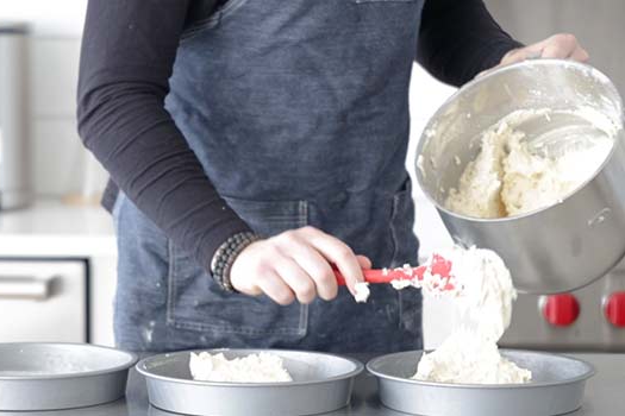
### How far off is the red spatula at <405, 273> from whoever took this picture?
Roughly 234.7 centimeters.

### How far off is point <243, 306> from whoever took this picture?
Roughly 279.8 centimeters.

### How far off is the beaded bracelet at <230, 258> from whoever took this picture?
Roughly 239.0 centimeters.

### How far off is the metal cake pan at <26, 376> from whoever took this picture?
Roughly 236.5 centimeters.

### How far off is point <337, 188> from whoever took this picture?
Roughly 280.7 centimeters.

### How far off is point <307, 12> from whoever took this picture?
Roughly 271.4 centimeters.

